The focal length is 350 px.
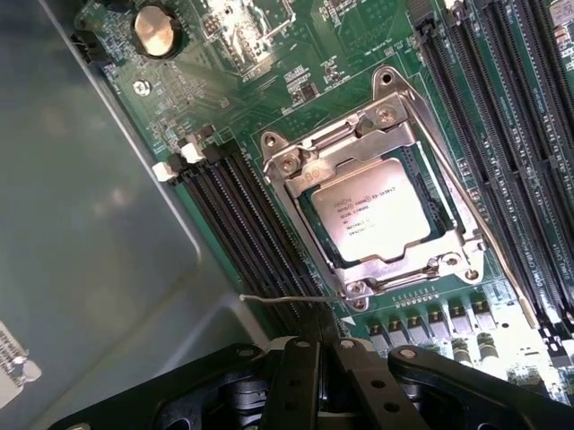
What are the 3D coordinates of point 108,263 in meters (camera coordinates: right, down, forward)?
(-0.074, 0.019, 0.145)

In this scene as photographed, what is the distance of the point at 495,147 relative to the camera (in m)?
0.133

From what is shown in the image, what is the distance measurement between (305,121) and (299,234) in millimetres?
54

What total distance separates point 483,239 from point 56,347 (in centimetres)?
16.8

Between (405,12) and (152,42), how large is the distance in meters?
0.107

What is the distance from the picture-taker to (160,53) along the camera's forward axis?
0.512ft

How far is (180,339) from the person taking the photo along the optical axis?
163mm

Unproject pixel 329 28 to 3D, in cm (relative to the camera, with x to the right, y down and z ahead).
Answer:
(1.7, -7.4, 13.6)

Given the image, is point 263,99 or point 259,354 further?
point 263,99

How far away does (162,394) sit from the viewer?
0.270ft

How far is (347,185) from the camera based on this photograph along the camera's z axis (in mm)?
152

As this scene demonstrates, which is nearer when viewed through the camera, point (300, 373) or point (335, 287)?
point (300, 373)

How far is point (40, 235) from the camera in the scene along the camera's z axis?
0.414ft

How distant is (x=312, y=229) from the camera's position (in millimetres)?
168

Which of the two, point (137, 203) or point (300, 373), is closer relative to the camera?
point (300, 373)

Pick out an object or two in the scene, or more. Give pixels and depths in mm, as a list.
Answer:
- silvery cpu cover [395,126]: 138 mm
- coin battery [155,29]: 152 mm

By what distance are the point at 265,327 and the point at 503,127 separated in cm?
15.8

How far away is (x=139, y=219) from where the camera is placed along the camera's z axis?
0.547 ft
